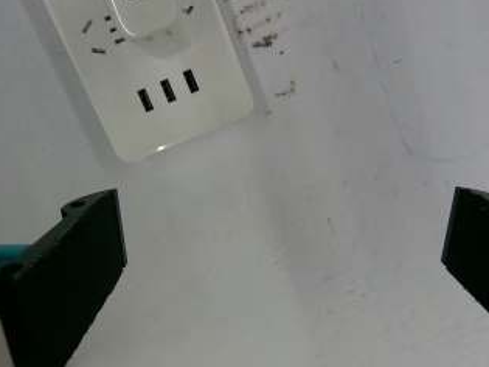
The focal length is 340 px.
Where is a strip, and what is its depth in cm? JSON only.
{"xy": [159, 95], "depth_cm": 18.9}
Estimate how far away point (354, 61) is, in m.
0.213
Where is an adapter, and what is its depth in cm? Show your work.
Pixel: (143, 13)
Edges: (114, 16), (176, 16)
Span in the image = 176 − 114 = 62 px
Actual span ≈ 3.3 cm
Depth = focal length × actual span / span in the image = 340 × 3.3 / 62 = 18.1 cm
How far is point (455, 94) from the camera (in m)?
0.217
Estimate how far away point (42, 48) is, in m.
0.211
